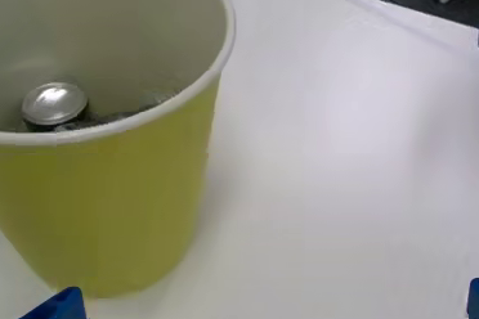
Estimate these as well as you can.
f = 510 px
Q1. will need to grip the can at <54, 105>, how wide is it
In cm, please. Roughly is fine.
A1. ~5 centimetres

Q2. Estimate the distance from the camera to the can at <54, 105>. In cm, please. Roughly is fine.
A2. ~41 centimetres

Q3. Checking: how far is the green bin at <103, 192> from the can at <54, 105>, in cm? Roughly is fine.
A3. ~16 centimetres

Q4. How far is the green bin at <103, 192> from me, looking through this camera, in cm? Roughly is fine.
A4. ~29 centimetres

